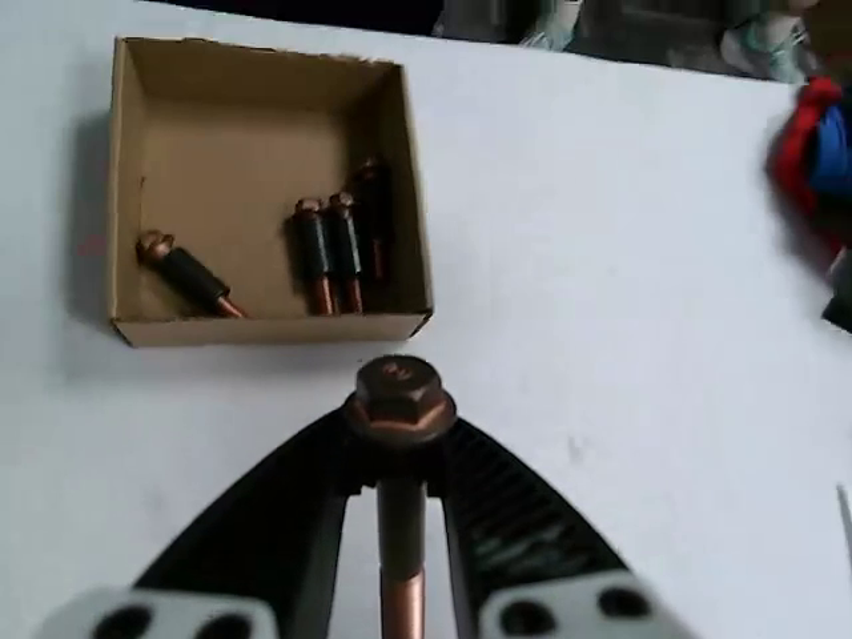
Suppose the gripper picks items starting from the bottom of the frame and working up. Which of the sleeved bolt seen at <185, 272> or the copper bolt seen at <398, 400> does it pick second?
The sleeved bolt.
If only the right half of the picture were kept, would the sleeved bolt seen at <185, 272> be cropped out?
Yes.
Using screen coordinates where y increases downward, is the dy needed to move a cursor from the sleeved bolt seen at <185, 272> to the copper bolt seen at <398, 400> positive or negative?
Positive.
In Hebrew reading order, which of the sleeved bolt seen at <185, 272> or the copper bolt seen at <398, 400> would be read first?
The copper bolt.
